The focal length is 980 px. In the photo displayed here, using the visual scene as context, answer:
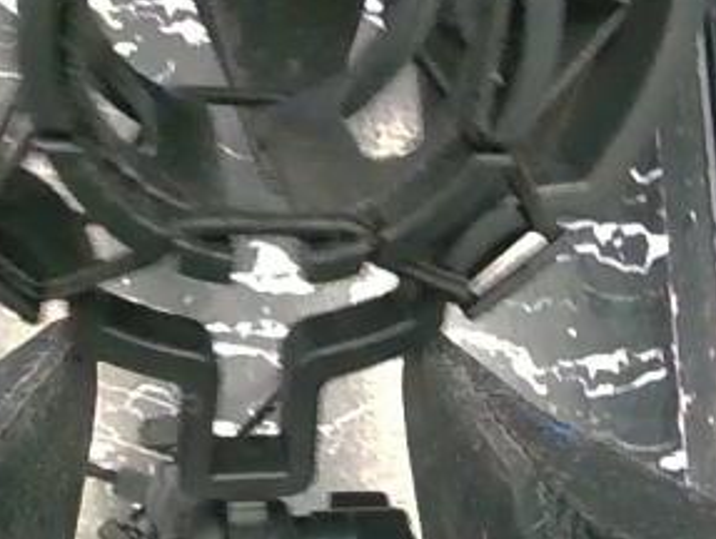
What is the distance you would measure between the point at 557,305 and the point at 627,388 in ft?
0.168

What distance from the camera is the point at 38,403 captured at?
0.115 metres

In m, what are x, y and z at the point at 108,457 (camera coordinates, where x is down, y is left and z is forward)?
(0.083, 0.110, 0.426)

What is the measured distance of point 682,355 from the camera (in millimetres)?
499

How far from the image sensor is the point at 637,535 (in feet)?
0.246

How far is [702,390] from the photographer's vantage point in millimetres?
499

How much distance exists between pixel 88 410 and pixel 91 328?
0.077 feet

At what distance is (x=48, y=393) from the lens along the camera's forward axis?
12.0cm

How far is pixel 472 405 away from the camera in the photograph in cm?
11.0

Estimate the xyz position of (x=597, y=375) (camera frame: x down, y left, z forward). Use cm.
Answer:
(5.0, -11.4, 48.5)

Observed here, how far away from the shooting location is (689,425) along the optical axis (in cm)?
49.3

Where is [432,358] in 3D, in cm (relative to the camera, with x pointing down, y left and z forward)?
(1.2, -1.0, 13.3)

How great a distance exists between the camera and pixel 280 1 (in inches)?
10.41

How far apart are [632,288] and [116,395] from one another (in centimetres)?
25.6

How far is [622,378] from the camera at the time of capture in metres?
0.487
